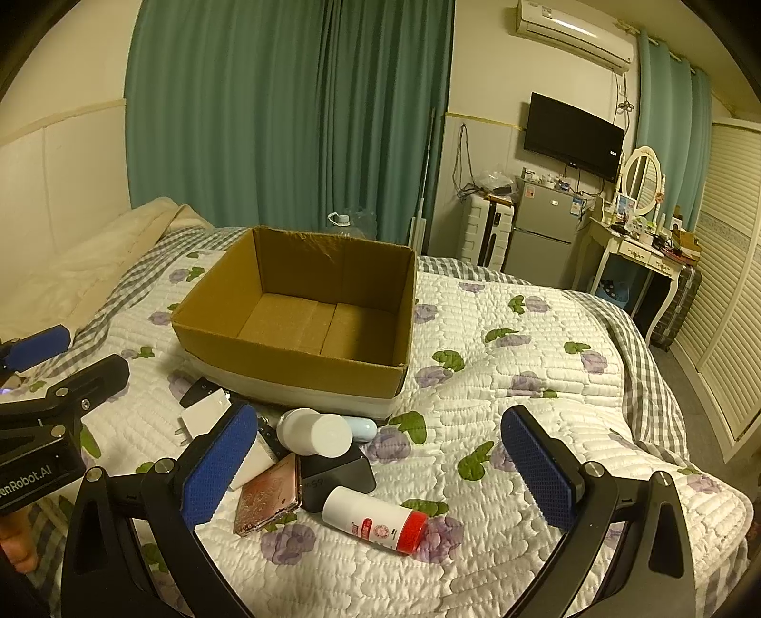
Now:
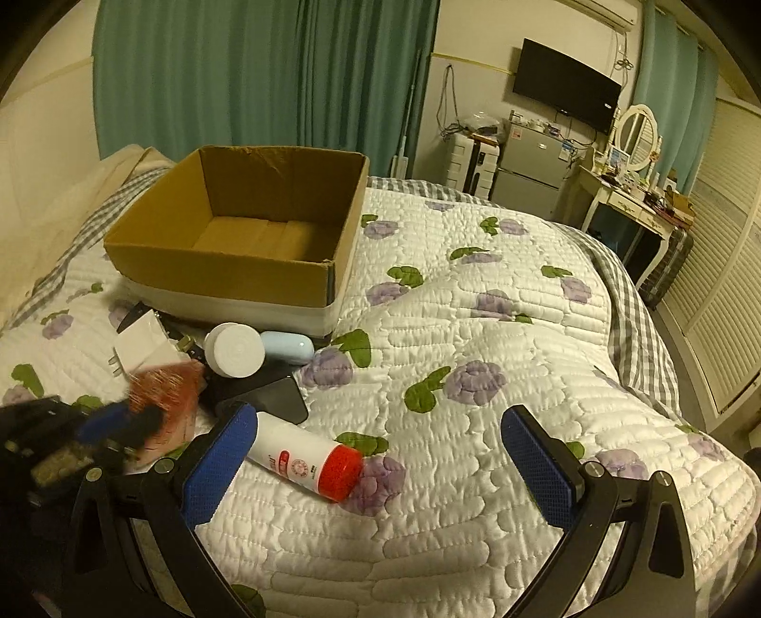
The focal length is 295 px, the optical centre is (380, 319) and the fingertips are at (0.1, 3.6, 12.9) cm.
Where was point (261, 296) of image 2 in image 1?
[334, 388]
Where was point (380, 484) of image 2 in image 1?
[443, 538]
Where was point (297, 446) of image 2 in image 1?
[379, 513]
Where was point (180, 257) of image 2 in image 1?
[256, 350]
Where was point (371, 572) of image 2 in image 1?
[442, 604]
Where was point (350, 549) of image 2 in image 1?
[423, 589]
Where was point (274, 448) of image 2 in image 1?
[357, 516]
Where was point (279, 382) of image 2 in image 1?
[356, 461]
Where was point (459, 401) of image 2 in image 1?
[504, 470]
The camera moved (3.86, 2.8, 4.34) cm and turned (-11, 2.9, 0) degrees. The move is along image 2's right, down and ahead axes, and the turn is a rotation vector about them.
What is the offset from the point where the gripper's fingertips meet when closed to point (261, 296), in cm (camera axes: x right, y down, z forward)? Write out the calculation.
In image 1: (334, 388)
Lens distortion: too large to triangulate
Estimated depth ≈ 20.2 cm
Right of the camera ≈ -8.7 cm
Down from the camera ≈ -1.7 cm
Offset = (right, down, depth) - fingertips = (-8.7, -1.7, 20.2) - (0.1, 3.6, 12.9) = (-8.8, -5.3, 7.3) cm
Between the fingers? no
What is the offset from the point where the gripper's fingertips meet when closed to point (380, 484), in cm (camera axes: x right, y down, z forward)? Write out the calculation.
In image 1: (443, 538)
Lens distortion: too large to triangulate
Estimated depth ≈ 16.0 cm
Right of the camera ≈ 0.0 cm
Down from the camera ≈ 10.1 cm
Offset = (right, down, depth) - fingertips = (0.0, 10.1, 16.0) - (0.1, 3.6, 12.9) = (-0.1, 6.5, 3.1) cm
Between the fingers? no
